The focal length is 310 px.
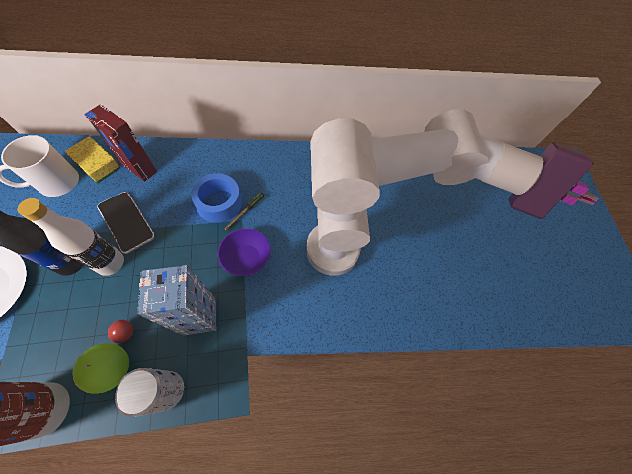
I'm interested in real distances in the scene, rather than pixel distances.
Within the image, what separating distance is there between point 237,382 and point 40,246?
17.11 inches

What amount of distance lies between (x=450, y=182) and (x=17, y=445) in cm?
89.5

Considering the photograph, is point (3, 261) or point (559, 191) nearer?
point (559, 191)

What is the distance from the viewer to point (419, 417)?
1.357 meters

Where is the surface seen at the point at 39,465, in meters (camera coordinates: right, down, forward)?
(-1.063, 0.880, 1.193)

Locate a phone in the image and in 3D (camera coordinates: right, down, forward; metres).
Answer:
(125, 222), at (-0.435, -0.033, 0.709)

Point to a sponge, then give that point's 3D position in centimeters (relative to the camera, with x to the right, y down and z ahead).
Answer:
(93, 159), at (-53.4, -18.6, 74.3)

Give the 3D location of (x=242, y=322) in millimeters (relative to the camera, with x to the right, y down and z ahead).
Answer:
(-152, 176, 640)

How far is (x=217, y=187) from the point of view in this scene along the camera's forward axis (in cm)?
76.1

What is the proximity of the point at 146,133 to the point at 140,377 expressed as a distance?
0.796m

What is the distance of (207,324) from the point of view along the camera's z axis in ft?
1.858

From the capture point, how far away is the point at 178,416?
0.561m

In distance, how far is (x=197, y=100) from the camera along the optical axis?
2.885 feet

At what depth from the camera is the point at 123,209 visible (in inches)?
28.44

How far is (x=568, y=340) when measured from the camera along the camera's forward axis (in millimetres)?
673

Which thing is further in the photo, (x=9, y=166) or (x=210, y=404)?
(x=9, y=166)

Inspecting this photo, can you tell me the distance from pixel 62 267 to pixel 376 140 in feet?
2.152

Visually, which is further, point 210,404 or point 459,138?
point 210,404

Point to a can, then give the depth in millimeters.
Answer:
(148, 392), 468 millimeters

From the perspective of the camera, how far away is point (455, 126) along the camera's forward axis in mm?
546
